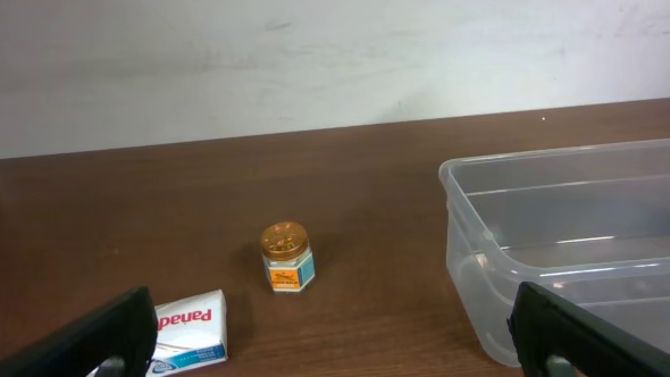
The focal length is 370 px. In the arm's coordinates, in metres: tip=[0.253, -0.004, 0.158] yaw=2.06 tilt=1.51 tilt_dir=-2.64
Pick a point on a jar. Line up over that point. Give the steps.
Jar: at (284, 239)
Going straight down, the gripper lands: below the image
Offset right in the image ≈ -0.051 m
Offset up in the image ≈ 0.166 m
Image right, in the arm's axes = (cos(yaw), sin(yaw)) = (cos(2.06), sin(2.06)) = (-0.470, 0.883)
Image up, in the arm's axes = (-sin(yaw), cos(yaw)) = (-0.883, -0.470)
Move = offset right * image right + offset up * image up = -0.051 * (-0.470, 0.883) + 0.166 * (-0.883, -0.470) = (-0.123, -0.123) m
Target = tip + move = (0.253, -0.004) + (-0.123, -0.123) = (0.130, -0.127) m
Distance to move = sqrt((-0.123)^2 + (-0.123)^2) = 0.174 m
Lined up already (within 0.02 m)? 0.174 >= 0.02, so no
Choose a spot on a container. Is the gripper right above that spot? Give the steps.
Container: at (575, 218)
Going straight down, the gripper lands: below the image
Offset right in the image ≈ 0.203 m
Offset up in the image ≈ 0.198 m
Image right, in the arm's axes = (cos(yaw), sin(yaw)) = (cos(2.06), sin(2.06)) = (-0.470, 0.883)
Image up, in the arm's axes = (-sin(yaw), cos(yaw)) = (-0.883, -0.470)
Move = offset right * image right + offset up * image up = 0.203 * (-0.470, 0.883) + 0.198 * (-0.883, -0.470) = (-0.270, 0.086) m
Target = tip + move = (0.253, -0.004) + (-0.270, 0.086) = (-0.017, 0.082) m
Distance to move = sqrt((-0.270)^2 + 0.086^2) = 0.283 m
Lined up (within 0.02 m)? 0.283 >= 0.02, so no
